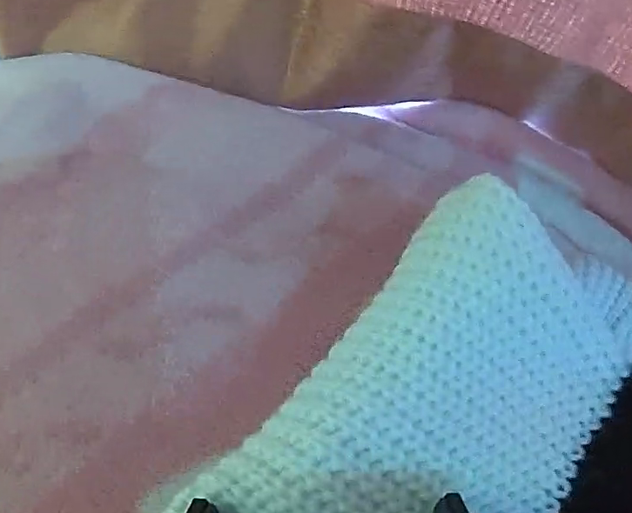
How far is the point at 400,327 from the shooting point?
0.433 ft

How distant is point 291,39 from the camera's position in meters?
0.217

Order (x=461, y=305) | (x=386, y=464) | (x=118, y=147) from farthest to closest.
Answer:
(x=118, y=147), (x=461, y=305), (x=386, y=464)

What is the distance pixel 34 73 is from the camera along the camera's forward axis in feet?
0.703

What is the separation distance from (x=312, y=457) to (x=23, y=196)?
0.465 feet

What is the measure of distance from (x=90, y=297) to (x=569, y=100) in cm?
19.7

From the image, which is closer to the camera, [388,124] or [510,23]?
[510,23]

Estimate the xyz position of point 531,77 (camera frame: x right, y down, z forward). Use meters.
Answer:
(0.086, -0.077, 0.201)

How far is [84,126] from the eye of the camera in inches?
7.93

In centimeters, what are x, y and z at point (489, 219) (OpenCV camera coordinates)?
(4.8, -1.2, 14.6)

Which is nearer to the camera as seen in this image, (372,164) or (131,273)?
(131,273)

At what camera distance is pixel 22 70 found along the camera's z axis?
0.706 ft

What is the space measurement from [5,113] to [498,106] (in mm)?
211

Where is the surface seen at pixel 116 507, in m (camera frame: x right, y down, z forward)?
(-0.049, 0.059, 0.114)

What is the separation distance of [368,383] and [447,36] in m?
0.145

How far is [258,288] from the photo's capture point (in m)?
0.168

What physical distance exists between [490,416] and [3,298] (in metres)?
0.148

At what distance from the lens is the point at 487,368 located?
0.438 feet

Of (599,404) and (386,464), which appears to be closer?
(386,464)

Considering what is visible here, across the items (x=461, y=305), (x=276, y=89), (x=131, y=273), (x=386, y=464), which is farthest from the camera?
(x=276, y=89)

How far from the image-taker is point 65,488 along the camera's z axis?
0.114 m

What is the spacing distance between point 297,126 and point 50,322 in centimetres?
12.7

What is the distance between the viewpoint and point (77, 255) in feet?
0.539
